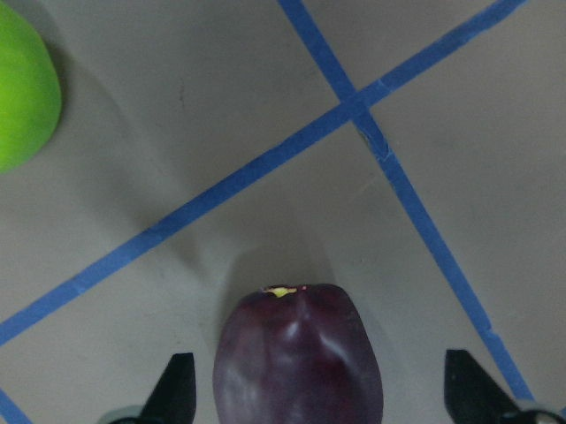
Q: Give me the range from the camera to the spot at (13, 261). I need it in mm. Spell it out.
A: one hundred ninety-nine millimetres
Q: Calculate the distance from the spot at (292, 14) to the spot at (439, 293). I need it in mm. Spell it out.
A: one hundred sixty-five millimetres
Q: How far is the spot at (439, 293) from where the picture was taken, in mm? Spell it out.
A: two hundred twenty-eight millimetres
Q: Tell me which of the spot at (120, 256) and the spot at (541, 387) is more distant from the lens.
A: the spot at (541, 387)
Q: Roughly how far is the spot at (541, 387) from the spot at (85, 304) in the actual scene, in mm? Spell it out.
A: two hundred sixty-six millimetres
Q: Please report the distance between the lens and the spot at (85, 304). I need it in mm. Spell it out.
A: two hundred seven millimetres
